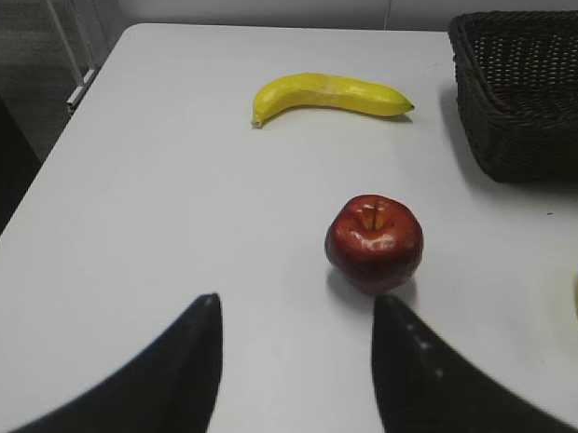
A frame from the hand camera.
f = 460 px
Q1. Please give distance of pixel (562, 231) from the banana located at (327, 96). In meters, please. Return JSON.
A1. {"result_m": 0.263}

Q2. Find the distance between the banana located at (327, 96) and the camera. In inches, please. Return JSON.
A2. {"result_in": 19.8}

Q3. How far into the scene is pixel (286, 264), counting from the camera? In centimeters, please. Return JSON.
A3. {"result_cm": 39.0}

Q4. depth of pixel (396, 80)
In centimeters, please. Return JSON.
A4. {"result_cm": 55.5}

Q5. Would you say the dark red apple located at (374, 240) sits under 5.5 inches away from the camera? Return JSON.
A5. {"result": false}

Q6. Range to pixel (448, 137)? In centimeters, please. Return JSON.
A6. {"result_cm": 48.8}

